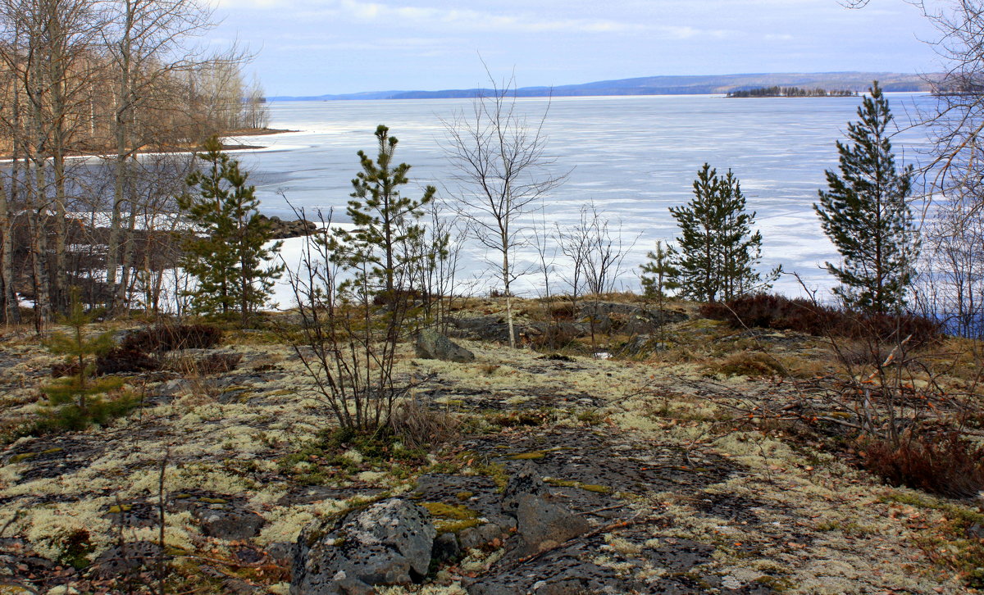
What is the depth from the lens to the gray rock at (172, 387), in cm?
637.5
